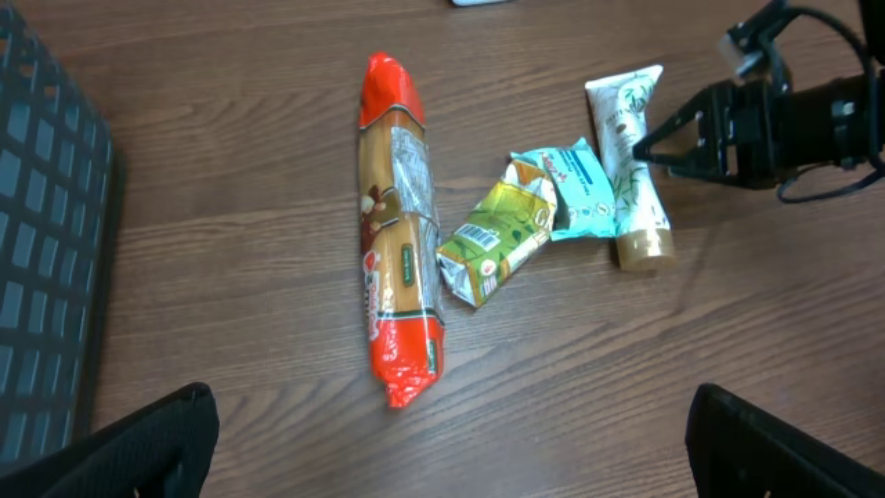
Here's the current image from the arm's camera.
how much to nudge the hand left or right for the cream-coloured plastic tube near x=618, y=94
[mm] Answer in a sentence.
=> The left-right offset of the cream-coloured plastic tube near x=618, y=94 with respect to the end effector is 169 millimeters to the right.
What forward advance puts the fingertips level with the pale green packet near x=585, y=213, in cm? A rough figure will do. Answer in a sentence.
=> The fingertips would draw even with the pale green packet near x=585, y=213 after a forward move of 29 centimeters.
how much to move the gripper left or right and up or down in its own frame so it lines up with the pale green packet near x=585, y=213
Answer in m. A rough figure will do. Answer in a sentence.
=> The in-plane displacement from the gripper axis to the pale green packet near x=585, y=213 amounts to 0.12 meters to the right and 0.07 meters down.
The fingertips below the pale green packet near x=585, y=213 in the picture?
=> Yes.
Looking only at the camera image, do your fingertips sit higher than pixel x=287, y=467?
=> Yes.
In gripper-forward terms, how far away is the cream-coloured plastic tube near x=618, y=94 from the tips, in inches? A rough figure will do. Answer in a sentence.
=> Depth-wise, along the approach, the cream-coloured plastic tube near x=618, y=94 lies in front of the fingers by 15 inches.
